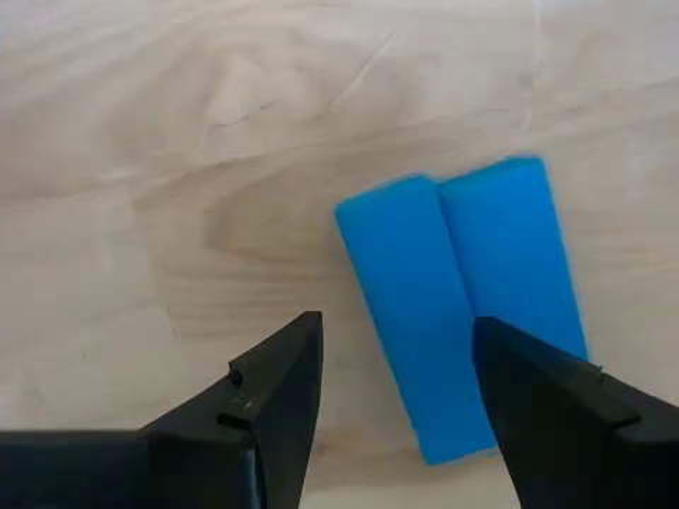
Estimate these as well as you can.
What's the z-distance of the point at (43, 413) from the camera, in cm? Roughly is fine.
14cm

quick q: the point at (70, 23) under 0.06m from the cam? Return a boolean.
false

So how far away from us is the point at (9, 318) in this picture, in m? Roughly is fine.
0.13m

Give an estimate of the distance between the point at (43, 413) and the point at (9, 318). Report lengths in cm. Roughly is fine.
3cm

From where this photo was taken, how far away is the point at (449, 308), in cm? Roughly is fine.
11cm

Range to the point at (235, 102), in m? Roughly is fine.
0.11m

